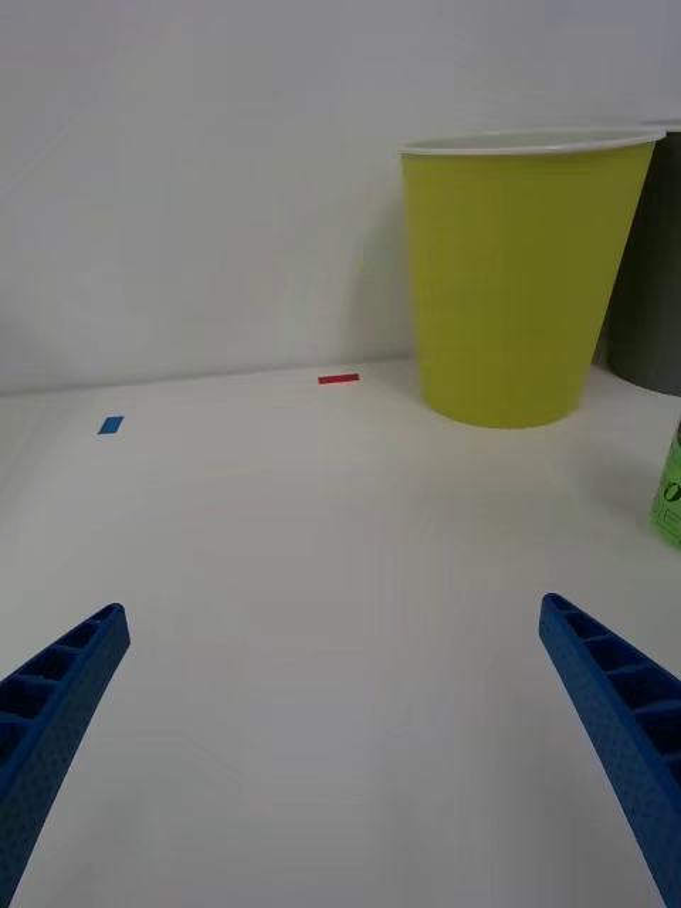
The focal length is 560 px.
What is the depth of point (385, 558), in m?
0.375
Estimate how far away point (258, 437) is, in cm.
52.7
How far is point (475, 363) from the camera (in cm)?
48.1
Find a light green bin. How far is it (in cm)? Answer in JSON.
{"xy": [512, 278], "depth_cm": 42.7}
